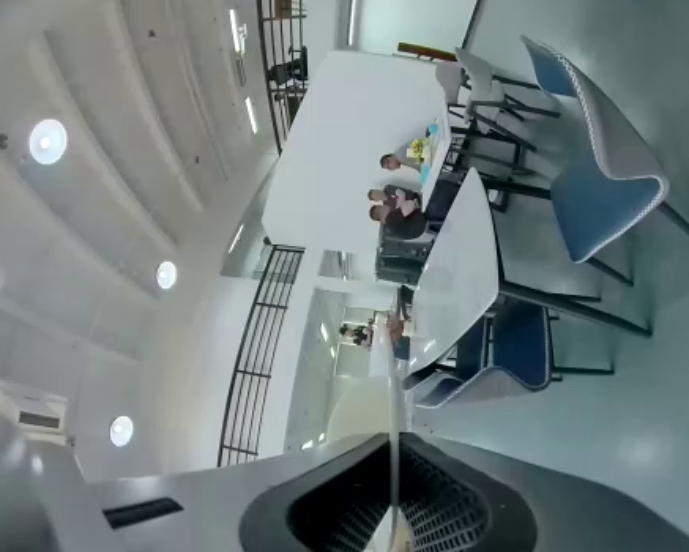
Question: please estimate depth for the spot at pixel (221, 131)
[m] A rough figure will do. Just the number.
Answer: 6.27

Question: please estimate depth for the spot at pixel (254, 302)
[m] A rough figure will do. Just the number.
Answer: 5.21

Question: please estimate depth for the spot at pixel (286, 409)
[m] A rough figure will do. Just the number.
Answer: 3.98

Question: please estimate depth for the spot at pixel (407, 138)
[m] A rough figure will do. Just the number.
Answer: 3.01

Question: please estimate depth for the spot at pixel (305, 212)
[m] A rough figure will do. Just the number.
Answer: 4.73

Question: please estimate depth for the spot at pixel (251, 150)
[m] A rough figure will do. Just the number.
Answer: 7.94

